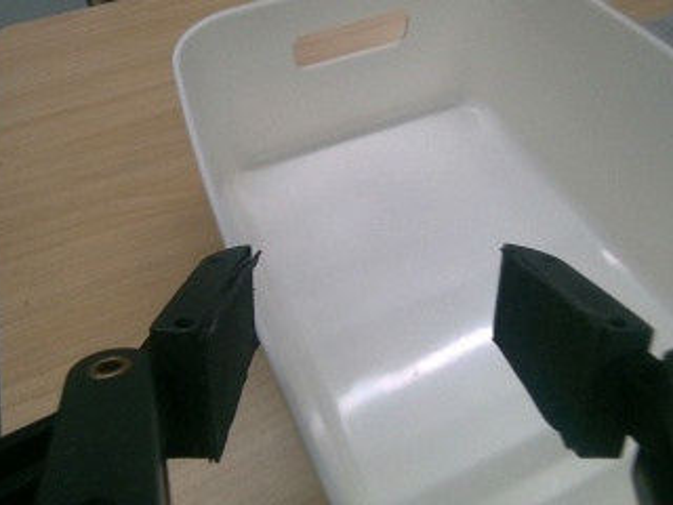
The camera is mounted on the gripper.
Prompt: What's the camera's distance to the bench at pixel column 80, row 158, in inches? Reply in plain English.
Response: It's 11.7 inches away.

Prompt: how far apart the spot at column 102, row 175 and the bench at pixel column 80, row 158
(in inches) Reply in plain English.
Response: Around 0.9 inches.

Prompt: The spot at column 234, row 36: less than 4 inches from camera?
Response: No.

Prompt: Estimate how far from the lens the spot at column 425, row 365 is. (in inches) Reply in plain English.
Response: Looks like 8.7 inches.

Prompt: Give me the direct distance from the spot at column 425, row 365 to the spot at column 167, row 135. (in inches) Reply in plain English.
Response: Straight line: 8.9 inches.

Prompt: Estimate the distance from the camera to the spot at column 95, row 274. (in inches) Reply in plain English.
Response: 9.8 inches.

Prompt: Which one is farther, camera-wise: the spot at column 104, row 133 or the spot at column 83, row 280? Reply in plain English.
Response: The more distant is the spot at column 104, row 133.

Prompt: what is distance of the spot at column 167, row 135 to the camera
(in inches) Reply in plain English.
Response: 12.2 inches from the camera.

